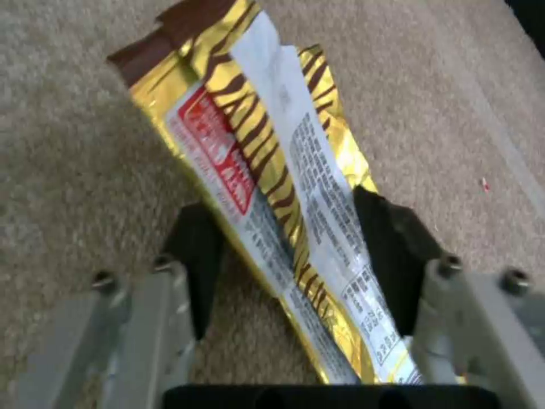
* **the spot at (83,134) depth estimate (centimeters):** 11
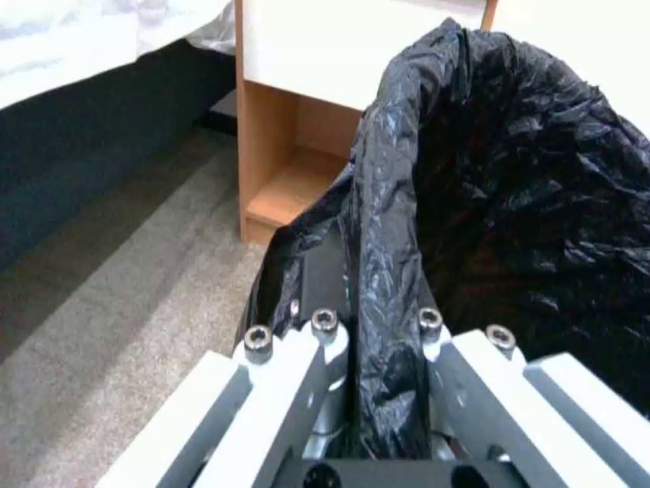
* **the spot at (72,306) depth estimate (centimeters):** 59
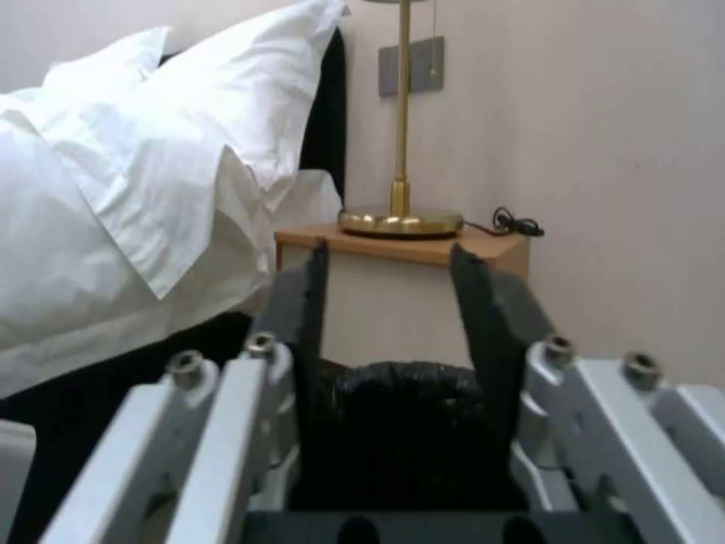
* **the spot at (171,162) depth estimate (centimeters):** 49
